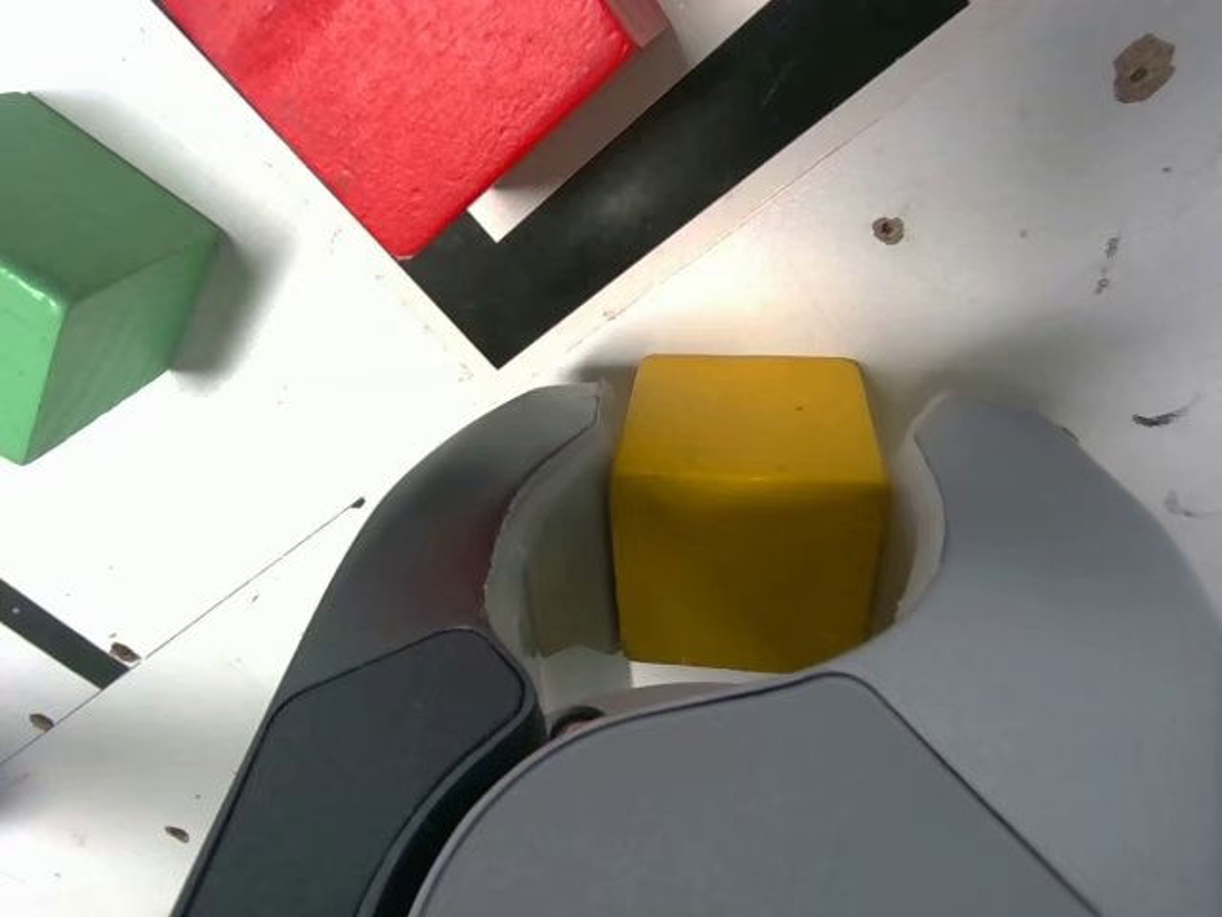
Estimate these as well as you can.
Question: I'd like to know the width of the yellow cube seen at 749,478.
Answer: 3.9 centimetres

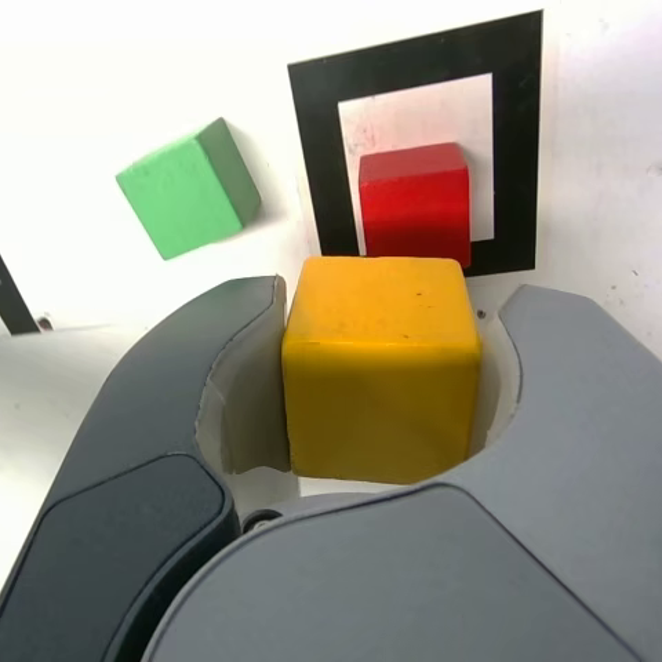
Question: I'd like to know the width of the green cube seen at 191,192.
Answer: 5.2 centimetres

